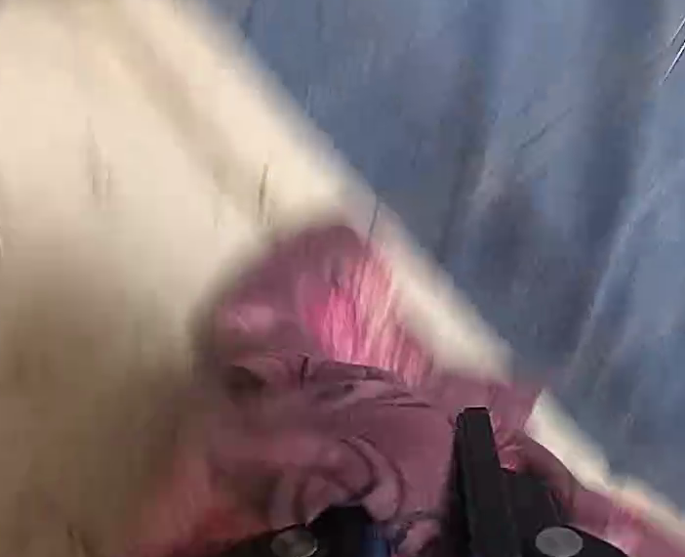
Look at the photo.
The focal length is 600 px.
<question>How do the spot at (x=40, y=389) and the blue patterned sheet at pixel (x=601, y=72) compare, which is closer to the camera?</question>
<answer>The spot at (x=40, y=389) is closest.</answer>
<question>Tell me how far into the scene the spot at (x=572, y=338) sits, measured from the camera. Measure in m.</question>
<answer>0.334 meters or so.</answer>
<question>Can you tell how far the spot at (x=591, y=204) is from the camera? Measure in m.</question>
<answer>Looks like 0.280 meters.</answer>
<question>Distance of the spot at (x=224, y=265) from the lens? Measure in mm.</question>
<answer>Its depth is about 234 millimeters.</answer>
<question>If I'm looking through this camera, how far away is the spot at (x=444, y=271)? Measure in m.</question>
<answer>Maybe 0.308 meters.</answer>
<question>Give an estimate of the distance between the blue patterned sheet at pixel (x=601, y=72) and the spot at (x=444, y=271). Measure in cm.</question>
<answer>About 12.8 centimeters, straight-line.</answer>
